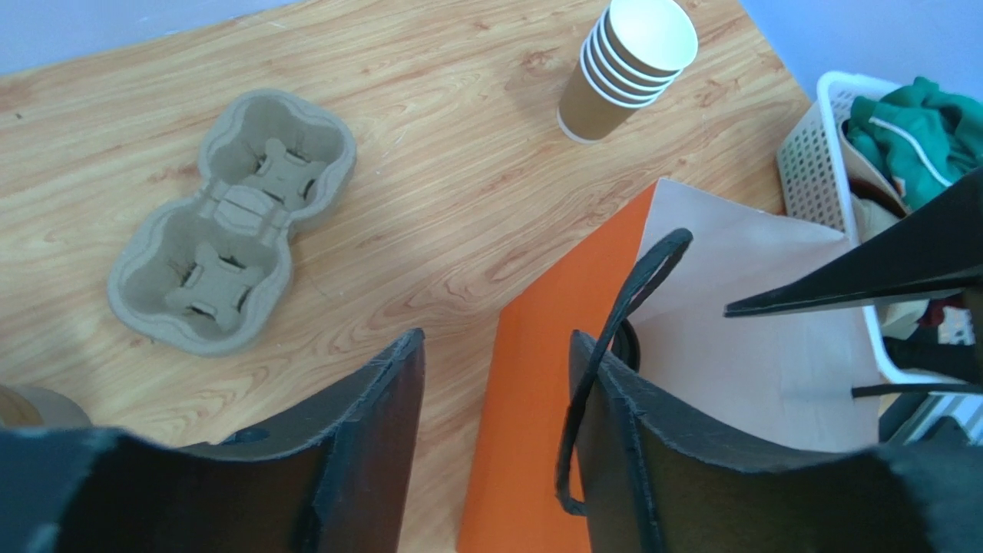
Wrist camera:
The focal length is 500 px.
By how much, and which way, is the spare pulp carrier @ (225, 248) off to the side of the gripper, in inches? left 8.4 inches
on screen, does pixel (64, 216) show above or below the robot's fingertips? above
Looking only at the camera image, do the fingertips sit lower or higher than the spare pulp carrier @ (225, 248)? lower
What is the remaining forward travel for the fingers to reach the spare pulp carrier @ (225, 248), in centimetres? 18.3 centimetres
